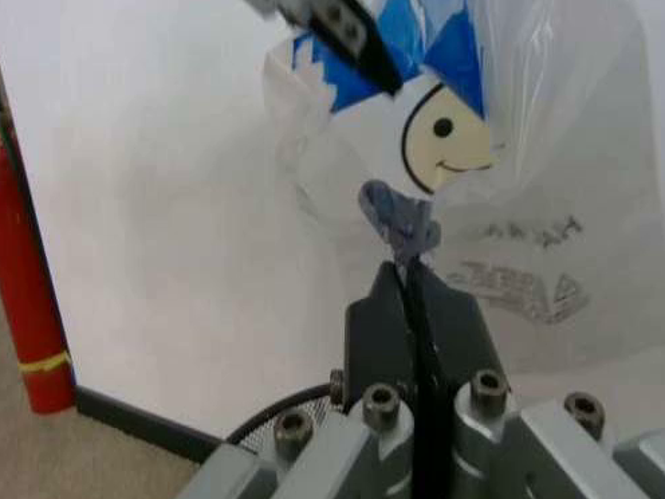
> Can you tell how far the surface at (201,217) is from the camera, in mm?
I'd say 615 mm.
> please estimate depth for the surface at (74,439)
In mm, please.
Roughly 853 mm from the viewpoint.
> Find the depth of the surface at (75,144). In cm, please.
The surface at (75,144) sits about 72.3 cm away.
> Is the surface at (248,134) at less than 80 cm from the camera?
Yes
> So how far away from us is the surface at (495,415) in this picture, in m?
Its depth is about 0.084 m.
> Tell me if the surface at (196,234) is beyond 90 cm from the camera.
No
